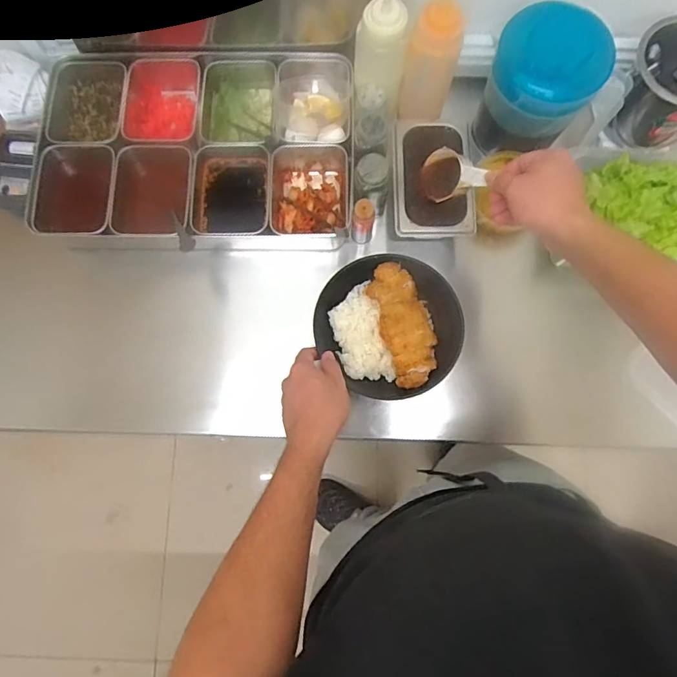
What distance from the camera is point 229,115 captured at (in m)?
0.70

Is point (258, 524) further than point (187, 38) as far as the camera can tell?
No

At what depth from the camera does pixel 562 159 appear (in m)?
0.46

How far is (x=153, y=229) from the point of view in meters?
0.71

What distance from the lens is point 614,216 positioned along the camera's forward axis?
599mm

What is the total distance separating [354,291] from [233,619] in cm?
39.4

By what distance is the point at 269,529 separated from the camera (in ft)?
1.31

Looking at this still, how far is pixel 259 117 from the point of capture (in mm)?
705

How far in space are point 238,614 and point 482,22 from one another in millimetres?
780

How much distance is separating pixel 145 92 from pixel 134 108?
0.04 metres

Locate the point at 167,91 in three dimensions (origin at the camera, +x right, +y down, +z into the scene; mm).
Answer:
(-262, -378, 729)

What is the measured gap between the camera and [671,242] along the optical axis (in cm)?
58.6

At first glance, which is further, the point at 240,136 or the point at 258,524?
the point at 240,136

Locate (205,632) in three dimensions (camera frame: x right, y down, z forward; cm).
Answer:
(-9.6, 21.2, 34.3)

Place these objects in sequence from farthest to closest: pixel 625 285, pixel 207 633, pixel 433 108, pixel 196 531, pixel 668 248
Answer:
pixel 196 531, pixel 433 108, pixel 668 248, pixel 625 285, pixel 207 633

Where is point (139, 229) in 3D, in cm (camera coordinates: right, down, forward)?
(-28.5, -15.7, 68.1)

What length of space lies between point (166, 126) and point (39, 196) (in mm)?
203

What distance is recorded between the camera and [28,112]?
674 millimetres

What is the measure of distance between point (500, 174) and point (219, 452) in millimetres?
1124

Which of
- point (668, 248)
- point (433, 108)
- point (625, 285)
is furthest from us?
point (433, 108)

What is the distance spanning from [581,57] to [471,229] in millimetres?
221

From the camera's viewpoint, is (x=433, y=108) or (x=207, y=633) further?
(x=433, y=108)

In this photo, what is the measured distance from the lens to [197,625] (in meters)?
0.35
